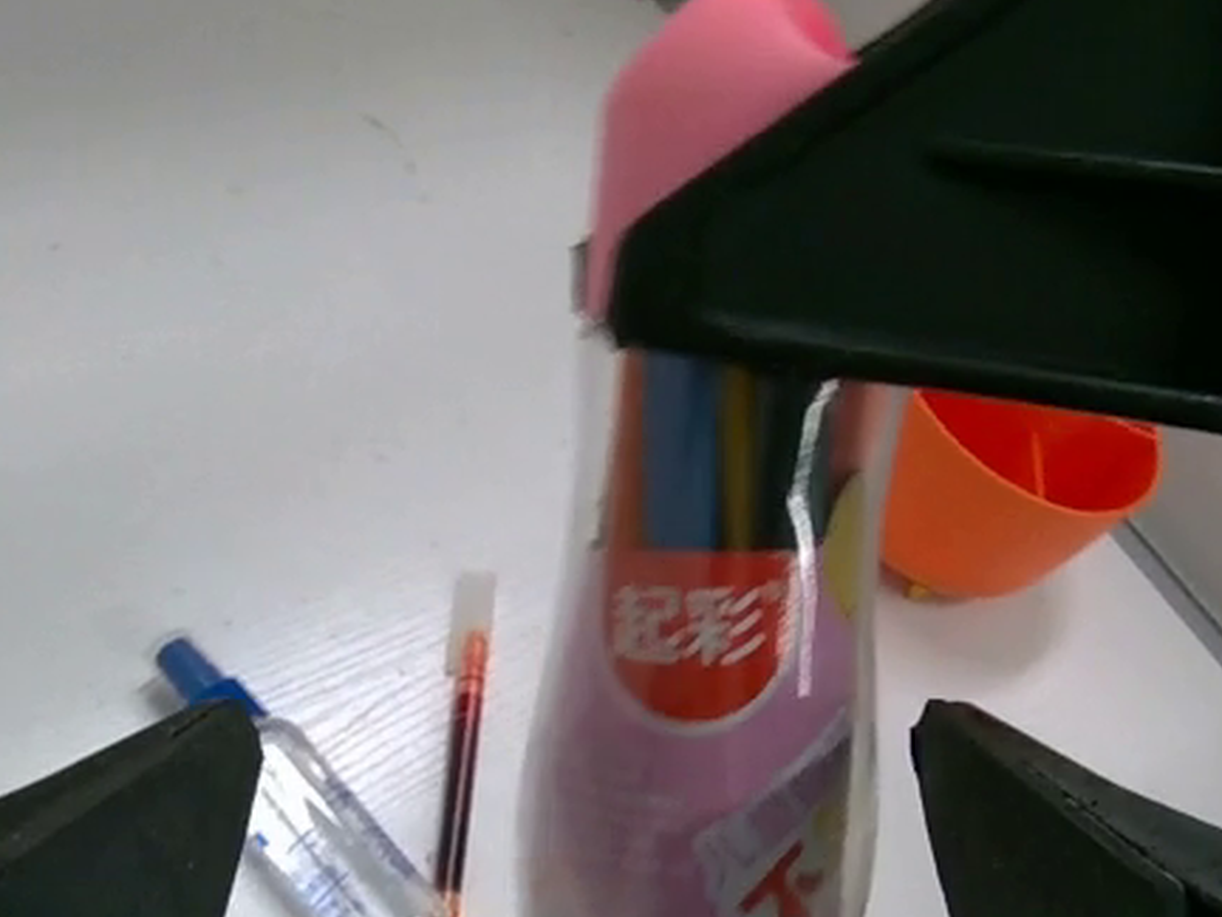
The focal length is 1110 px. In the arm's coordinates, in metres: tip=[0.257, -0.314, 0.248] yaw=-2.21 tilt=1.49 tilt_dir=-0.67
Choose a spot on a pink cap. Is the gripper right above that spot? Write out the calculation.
Pink cap: at (748, 46)
Going straight down, the gripper lands at: (584, 722)
Offset right in the image: about -0.007 m (as if seen from straight overhead; perspective puts the point's pixel right of the landing spot)
Offset up in the image: about 0.048 m
Image right, in the arm's axes = (cos(yaw), sin(yaw)) = (cos(-2.21), sin(-2.21)) = (-0.597, -0.803)
Image up, in the arm's axes = (-sin(yaw), cos(yaw)) = (0.803, -0.597)
Move = offset right * image right + offset up * image up = -0.007 * (-0.597, -0.803) + 0.048 * (0.803, -0.597) = (0.043, -0.023) m
Goal = tip + move = (0.257, -0.314) + (0.043, -0.023) = (0.300, -0.337) m
Length of the move = sqrt(0.043^2 + (-0.023)^2) = 0.049 m
Lined up (within 0.02 m)? 0.049 >= 0.02, so no
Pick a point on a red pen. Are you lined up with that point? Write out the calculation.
Red pen: at (470, 615)
Going straight down, the gripper lands at: (584, 722)
Offset right in the image: about 0.035 m (as if seen from straight overhead; perspective puts the point's pixel left of the landing spot)
Offset up in the image: about 0.168 m
Image right, in the arm's axes = (cos(yaw), sin(yaw)) = (cos(-2.21), sin(-2.21)) = (-0.597, -0.803)
Image up, in the arm's axes = (-sin(yaw), cos(yaw)) = (0.803, -0.597)
Move = offset right * image right + offset up * image up = 0.035 * (-0.597, -0.803) + 0.168 * (0.803, -0.597) = (0.114, -0.128) m
Goal = tip + move = (0.257, -0.314) + (0.114, -0.128) = (0.371, -0.442) m
Length of the move = sqrt(0.114^2 + (-0.128)^2) = 0.171 m
Lined up (within 0.02 m)? 0.171 >= 0.02, so no
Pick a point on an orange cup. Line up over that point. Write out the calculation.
Orange cup: at (1005, 488)
Going straight down, the gripper lands at: (584, 722)
Offset right in the image: about 0.225 m
Offset up in the image: about 0.217 m
Image right, in the arm's axes = (cos(yaw), sin(yaw)) = (cos(-2.21), sin(-2.21)) = (-0.597, -0.803)
Image up, in the arm's axes = (-sin(yaw), cos(yaw)) = (0.803, -0.597)
Move = offset right * image right + offset up * image up = 0.225 * (-0.597, -0.803) + 0.217 * (0.803, -0.597) = (0.040, -0.310) m
Goal = tip + move = (0.257, -0.314) + (0.040, -0.310) = (0.297, -0.624) m
Length of the move = sqrt(0.040^2 + (-0.310)^2) = 0.313 m
Lined up before moving (within 0.02 m)? 0.313 >= 0.02, so no
